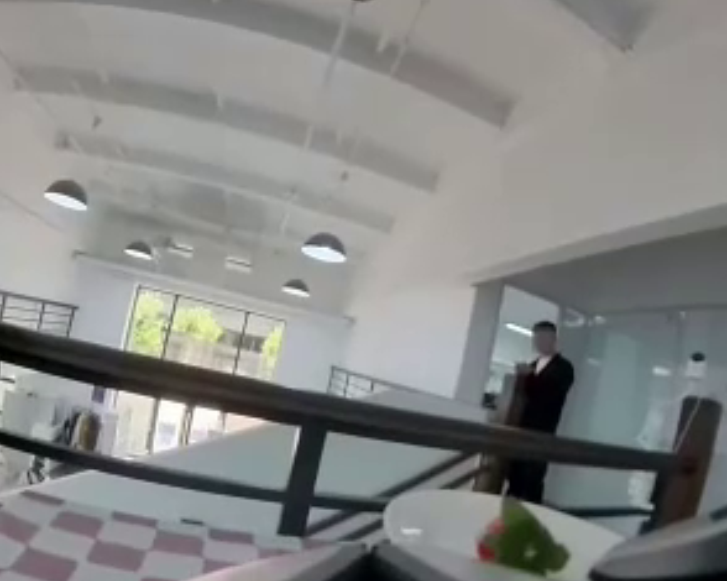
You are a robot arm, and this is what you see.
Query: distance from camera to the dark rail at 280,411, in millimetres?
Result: I'd say 712 mm.
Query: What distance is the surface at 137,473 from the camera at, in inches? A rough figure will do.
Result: Roughly 24 in from the viewpoint.
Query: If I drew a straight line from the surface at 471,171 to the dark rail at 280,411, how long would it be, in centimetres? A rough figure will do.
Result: That's roughly 383 cm.
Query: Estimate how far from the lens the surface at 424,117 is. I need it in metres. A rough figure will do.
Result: About 3.71 m.
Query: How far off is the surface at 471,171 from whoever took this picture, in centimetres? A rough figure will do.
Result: I'd say 396 cm.
